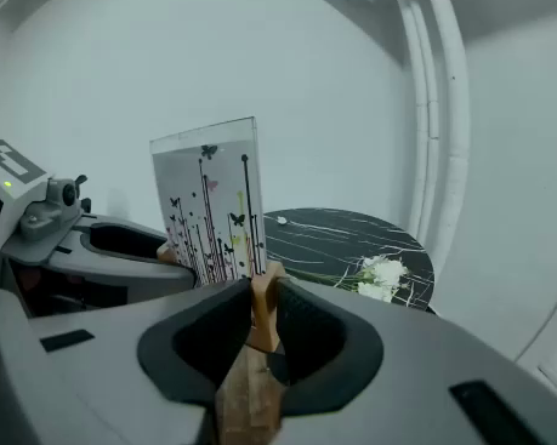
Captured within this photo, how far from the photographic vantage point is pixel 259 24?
586mm

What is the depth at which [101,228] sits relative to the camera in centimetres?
11.9

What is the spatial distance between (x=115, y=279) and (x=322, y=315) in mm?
119

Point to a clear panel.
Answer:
(208, 201)

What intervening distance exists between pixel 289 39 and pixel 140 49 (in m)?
0.759

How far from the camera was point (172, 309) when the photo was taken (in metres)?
0.070

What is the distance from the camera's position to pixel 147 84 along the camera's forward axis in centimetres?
58.1

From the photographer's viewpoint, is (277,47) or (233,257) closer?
(233,257)

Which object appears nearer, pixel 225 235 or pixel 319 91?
pixel 225 235

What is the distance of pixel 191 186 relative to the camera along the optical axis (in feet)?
0.368

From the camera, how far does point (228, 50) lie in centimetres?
62.1

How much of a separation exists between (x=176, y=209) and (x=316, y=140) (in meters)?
0.911

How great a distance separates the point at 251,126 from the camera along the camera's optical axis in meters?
0.090

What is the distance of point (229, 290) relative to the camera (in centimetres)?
9.9

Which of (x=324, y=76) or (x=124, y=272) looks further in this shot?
(x=324, y=76)

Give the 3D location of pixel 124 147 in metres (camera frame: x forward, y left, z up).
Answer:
(0.651, 0.732, 0.334)

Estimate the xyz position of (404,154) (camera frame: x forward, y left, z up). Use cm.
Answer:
(96.3, -78.7, 39.1)

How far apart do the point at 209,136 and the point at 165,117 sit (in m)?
0.846
